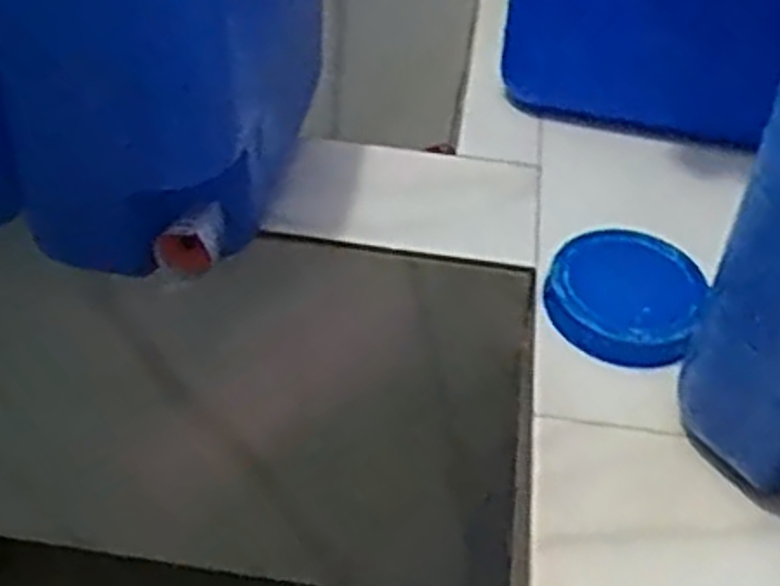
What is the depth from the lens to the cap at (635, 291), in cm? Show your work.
Opposite edges: (542, 291), (708, 291)
True size across the line of sight ≈ 12.5 cm
Size in pixels = 708 - 542 = 166 px
Focal length ≈ 1000 px
Depth = focal length × true size / size in pixels = 1000 × 12.5 / 166 = 75.3 cm
